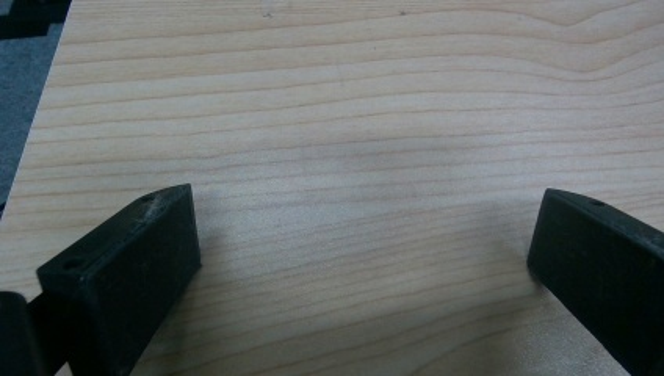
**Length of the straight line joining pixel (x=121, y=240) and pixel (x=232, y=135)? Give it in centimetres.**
6.2 cm

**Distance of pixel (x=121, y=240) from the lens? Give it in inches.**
2.4 in

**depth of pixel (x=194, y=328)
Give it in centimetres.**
9.3 cm

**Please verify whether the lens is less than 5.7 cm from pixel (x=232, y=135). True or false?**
false

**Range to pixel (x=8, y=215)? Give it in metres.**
0.105 m

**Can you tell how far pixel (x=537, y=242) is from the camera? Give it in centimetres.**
8.9 cm

